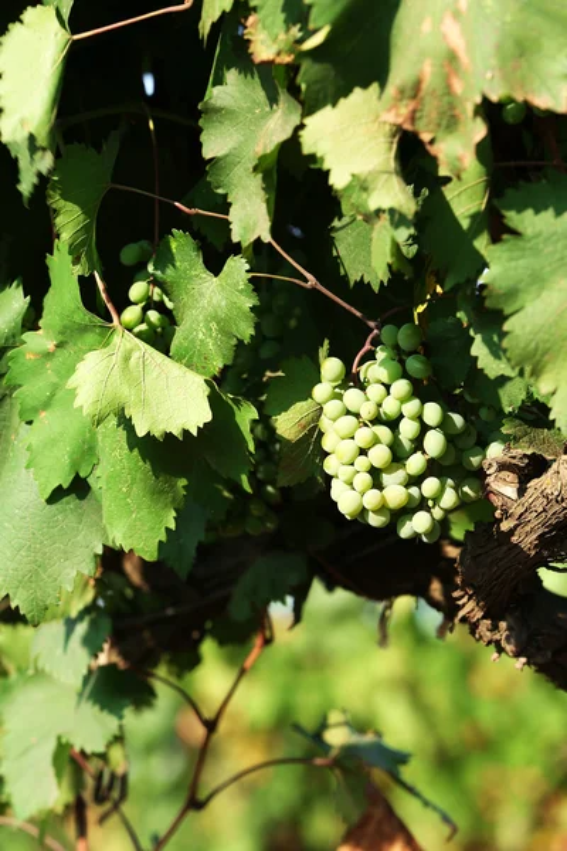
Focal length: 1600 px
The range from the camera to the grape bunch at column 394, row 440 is 98 cm.
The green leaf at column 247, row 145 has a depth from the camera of 95 cm.
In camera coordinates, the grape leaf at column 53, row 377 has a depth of 99 cm.
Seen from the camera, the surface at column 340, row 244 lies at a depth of 99 cm.
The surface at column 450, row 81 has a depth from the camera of 83 cm.
